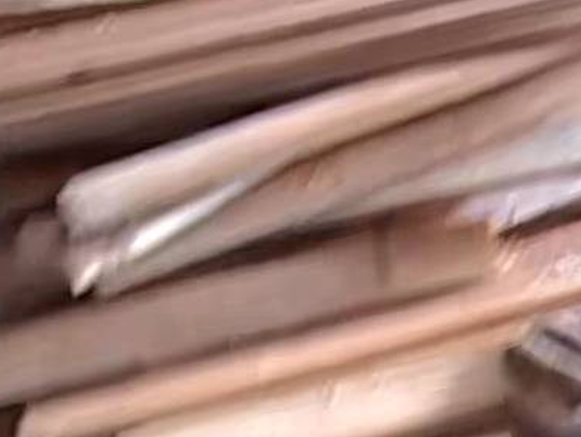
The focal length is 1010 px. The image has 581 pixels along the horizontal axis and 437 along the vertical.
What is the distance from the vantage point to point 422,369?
673 millimetres

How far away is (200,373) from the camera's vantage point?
68.6cm

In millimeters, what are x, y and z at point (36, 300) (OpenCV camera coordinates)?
(-176, 56, 723)

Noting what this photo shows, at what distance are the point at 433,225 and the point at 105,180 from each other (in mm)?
231

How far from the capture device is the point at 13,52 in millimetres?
744

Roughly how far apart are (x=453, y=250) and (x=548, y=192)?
0.280ft

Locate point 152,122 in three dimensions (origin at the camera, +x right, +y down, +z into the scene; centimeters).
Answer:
(-9.9, -6.9, 73.3)

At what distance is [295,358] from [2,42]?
0.320 metres

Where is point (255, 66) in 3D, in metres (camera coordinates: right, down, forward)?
(-0.025, -0.108, 0.716)

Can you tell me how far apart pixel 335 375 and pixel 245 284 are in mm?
89

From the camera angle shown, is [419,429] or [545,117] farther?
[545,117]

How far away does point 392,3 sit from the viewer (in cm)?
73.2

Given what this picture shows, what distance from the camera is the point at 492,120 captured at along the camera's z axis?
2.350ft

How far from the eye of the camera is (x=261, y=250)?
0.705 metres

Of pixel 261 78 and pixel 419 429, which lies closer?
pixel 419 429

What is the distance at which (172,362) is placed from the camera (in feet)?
2.299

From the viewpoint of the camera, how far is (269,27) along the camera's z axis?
29.22 inches

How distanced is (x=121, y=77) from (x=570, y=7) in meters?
0.329

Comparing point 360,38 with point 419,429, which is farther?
point 360,38

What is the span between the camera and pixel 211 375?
2.242ft

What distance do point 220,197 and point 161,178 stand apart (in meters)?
0.041
